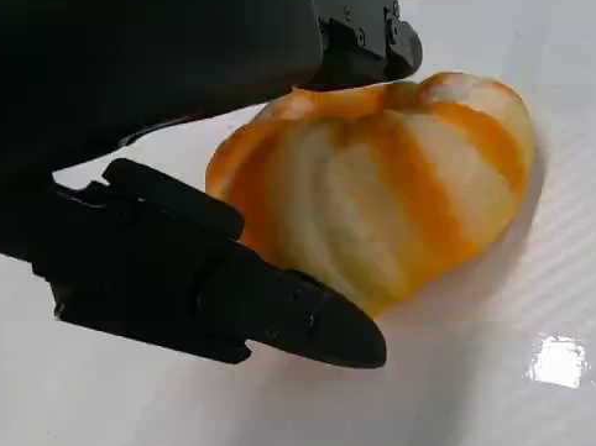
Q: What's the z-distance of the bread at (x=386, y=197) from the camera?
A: Approx. 13.1 centimeters.
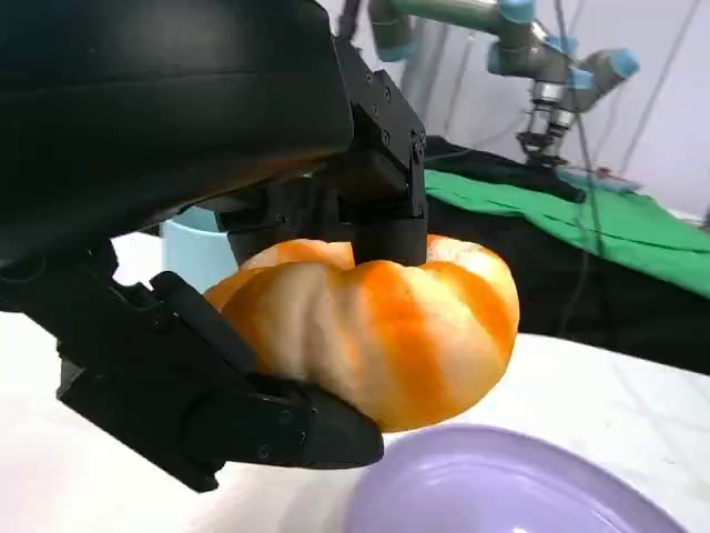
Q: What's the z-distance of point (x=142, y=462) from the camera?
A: Approx. 23.7 centimeters.
